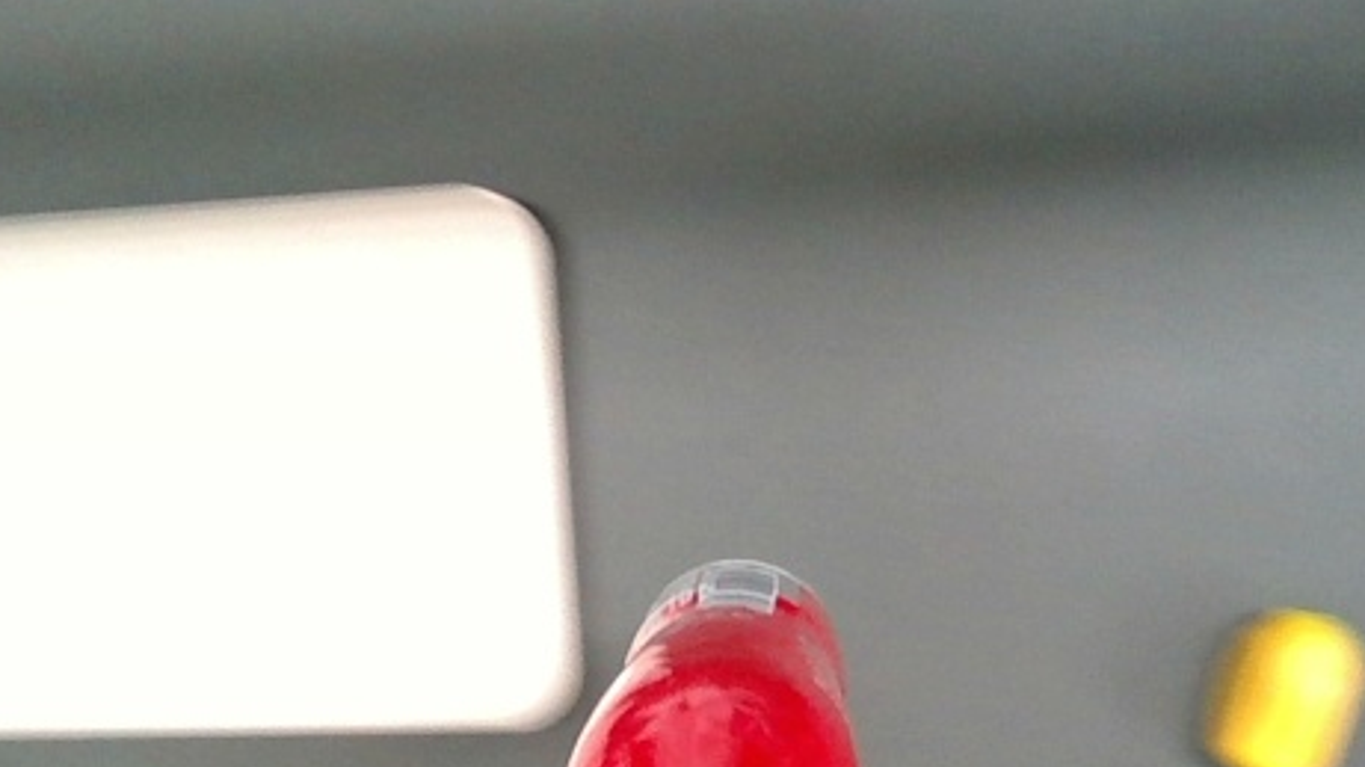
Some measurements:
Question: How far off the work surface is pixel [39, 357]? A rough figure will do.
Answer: 0 inches

